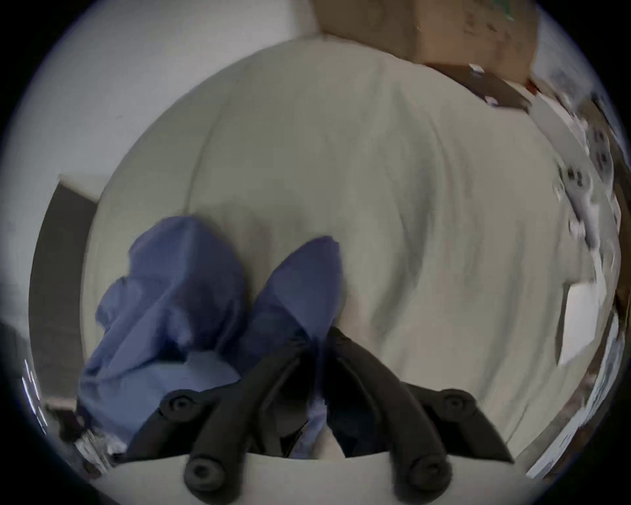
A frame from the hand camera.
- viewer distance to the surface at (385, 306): 11 centimeters
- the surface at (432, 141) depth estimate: 13 centimeters
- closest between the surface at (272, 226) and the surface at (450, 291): the surface at (450, 291)
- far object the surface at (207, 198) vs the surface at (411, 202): the surface at (207, 198)
